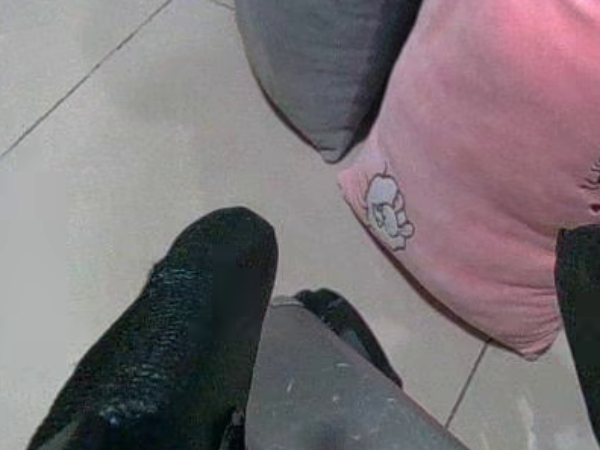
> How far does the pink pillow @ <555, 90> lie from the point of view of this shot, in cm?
Approximately 40.2 cm
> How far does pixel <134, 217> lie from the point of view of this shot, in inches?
Approximately 27.6 in
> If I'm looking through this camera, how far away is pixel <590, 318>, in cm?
Approximately 8.8 cm
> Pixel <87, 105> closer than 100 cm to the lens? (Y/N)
Y
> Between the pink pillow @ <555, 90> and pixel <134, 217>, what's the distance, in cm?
Approximately 47.0 cm
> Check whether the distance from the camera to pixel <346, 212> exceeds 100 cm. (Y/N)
N
